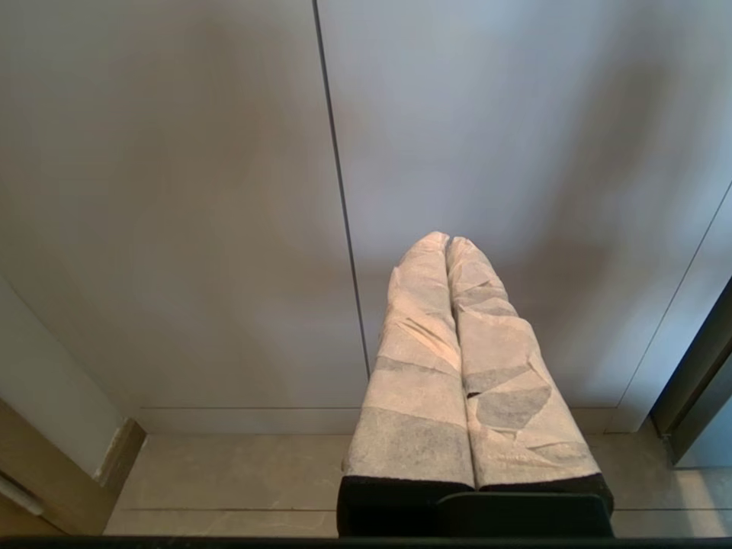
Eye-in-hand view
the point at (40, 141) range from camera: 0.549 m
the point at (553, 95) range from camera: 0.490 m
the point at (635, 96) range from camera: 0.486 m
the point at (168, 479) range from camera: 0.954 m
the point at (708, 460) range from camera: 0.871 m
the point at (65, 234) range from camera: 0.640 m
